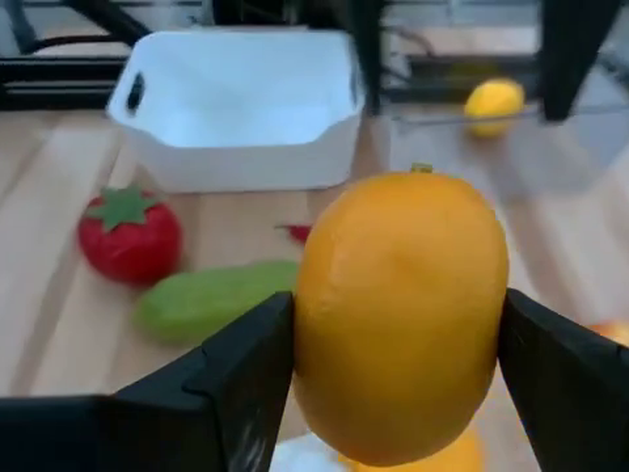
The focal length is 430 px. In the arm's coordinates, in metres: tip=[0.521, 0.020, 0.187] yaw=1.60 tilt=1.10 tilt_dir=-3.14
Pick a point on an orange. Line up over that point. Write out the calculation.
Orange: pixel (401, 315)
Where the gripper would land: (396, 311)
Error right in the picture ≈ -0.001 m
Error up in the picture ≈ -0.012 m
Picture right, in the arm's axes = (cos(yaw), sin(yaw)) = (cos(1.60), sin(1.60)) = (-0.029, 1.000)
Picture up, in the arm's axes = (-sin(yaw), cos(yaw)) = (-1.000, -0.029)
Move = error right × picture right + error up × picture up = -0.001 × (-0.029, 1.000) + (-0.012) × (-1.000, -0.029) = (0.012, -0.001) m
New position = tip + move = (0.521, 0.020) + (0.012, -0.001) = (0.533, 0.019) m
Length of the move = √(0.012² + (-0.001)²) = 0.012 m
Lined up before moving (within 0.02 m)? 0.012 < 0.02, so yes
